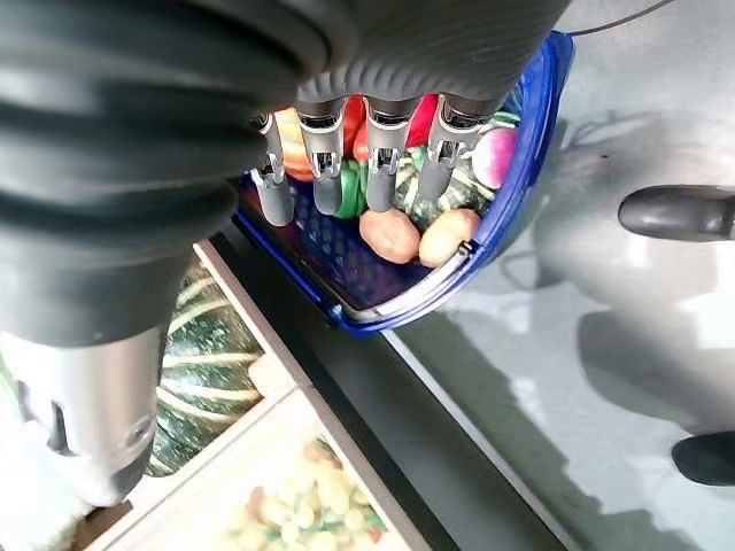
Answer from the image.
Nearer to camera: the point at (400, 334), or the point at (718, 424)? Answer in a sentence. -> That would be the point at (718, 424).
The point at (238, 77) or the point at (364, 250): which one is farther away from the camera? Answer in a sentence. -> The point at (364, 250) is the more distant one.
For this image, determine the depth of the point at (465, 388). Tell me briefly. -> Depth: 74.9 cm.
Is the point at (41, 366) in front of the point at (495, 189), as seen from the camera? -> Yes.
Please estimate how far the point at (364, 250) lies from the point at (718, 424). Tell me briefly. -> 58.3 cm or so.
